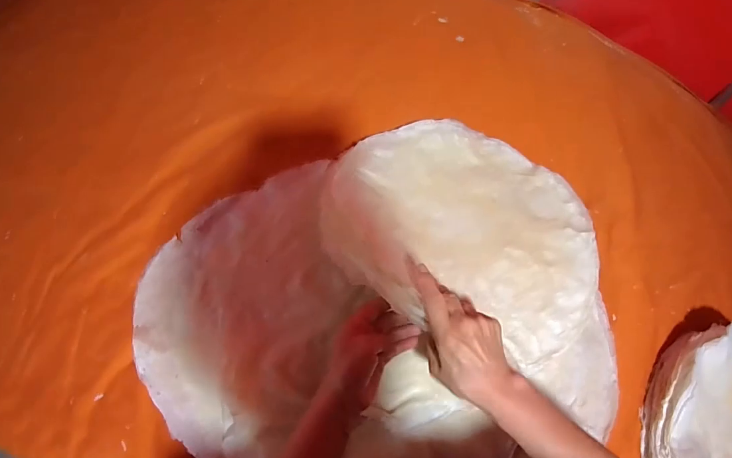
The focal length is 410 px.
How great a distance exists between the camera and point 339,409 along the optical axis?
32.9 centimetres

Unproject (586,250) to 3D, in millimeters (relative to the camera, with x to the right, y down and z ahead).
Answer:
(312, 23, 521)

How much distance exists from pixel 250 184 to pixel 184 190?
0.096 m

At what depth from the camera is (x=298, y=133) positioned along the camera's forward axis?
0.604 metres

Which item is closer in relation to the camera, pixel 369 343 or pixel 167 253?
pixel 369 343

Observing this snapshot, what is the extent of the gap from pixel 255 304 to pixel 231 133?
11.03 inches

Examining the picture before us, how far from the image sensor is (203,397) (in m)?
0.398

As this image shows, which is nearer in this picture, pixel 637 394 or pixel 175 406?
pixel 175 406

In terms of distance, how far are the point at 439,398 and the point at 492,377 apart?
0.350ft

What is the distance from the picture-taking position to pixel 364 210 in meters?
0.463

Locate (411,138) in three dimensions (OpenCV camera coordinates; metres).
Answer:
(0.064, -0.131, 0.579)

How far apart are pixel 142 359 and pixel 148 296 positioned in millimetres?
77

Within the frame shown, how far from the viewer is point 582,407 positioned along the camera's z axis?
1.542 feet

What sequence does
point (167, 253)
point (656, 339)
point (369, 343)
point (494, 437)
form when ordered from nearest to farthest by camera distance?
point (369, 343), point (494, 437), point (167, 253), point (656, 339)

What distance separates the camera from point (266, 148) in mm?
586

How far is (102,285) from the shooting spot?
446mm

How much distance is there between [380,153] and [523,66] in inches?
18.09

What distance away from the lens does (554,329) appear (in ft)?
1.556

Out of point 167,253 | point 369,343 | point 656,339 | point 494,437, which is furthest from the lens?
point 656,339

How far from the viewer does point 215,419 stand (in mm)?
389

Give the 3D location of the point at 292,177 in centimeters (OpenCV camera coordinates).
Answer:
(-10.1, -7.3, 55.7)

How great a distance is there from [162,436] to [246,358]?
0.451 feet
